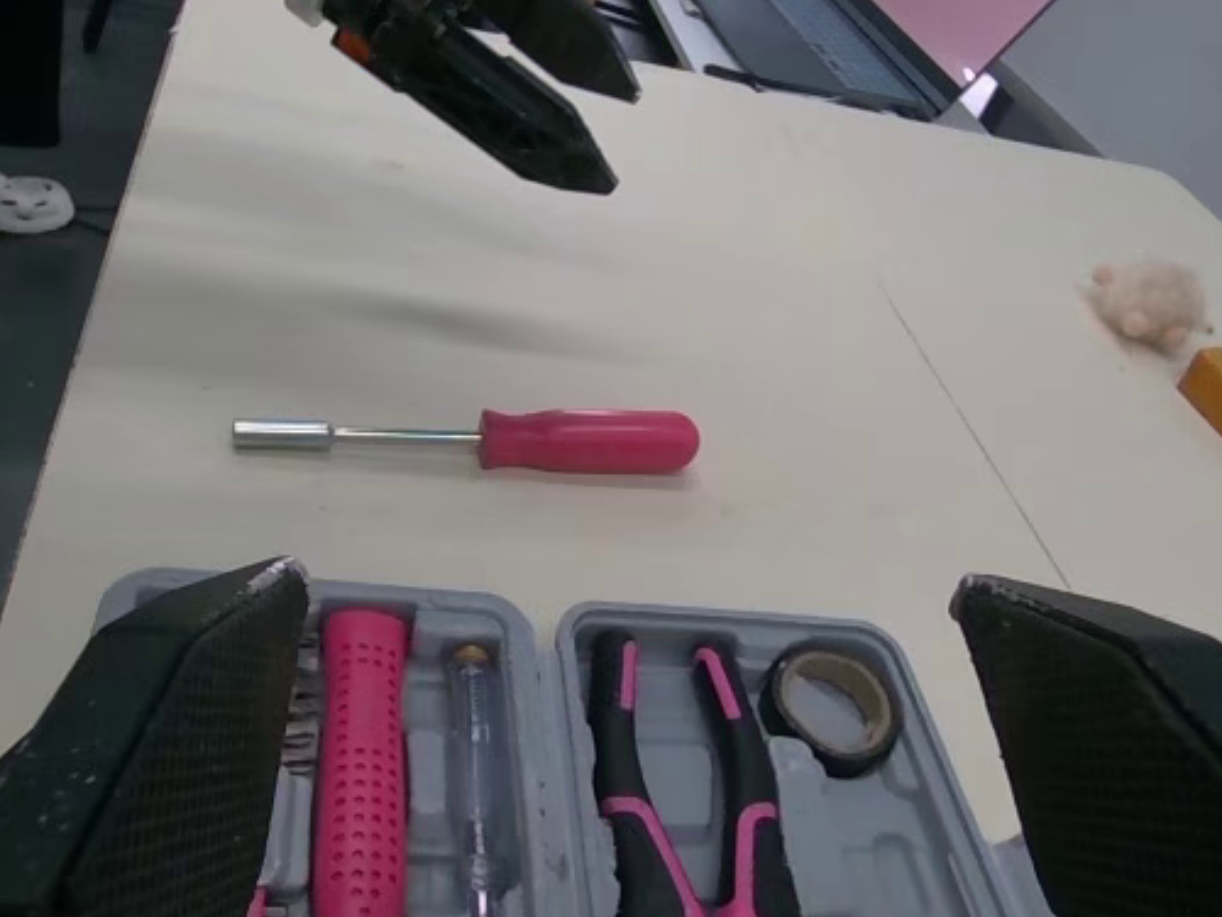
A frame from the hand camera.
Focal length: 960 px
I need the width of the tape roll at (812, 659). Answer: about 4.3 cm
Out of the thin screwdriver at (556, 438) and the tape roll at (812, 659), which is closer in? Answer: the tape roll
